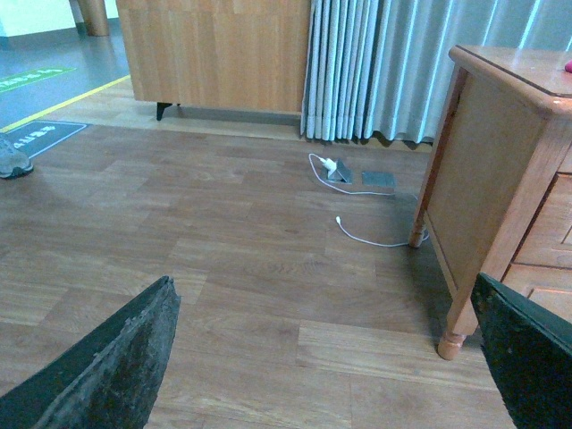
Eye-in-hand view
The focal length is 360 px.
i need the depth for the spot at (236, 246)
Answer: Roughly 40.3in.
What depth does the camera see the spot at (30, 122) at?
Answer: Roughly 68.7in.
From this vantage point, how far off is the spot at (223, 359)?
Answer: Roughly 28.0in.
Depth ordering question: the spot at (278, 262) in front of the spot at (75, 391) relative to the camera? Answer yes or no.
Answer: No.
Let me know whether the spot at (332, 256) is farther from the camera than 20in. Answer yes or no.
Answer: Yes.
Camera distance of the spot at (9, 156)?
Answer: Roughly 50.6in.
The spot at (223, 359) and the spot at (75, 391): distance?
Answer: Roughly 27.6in.
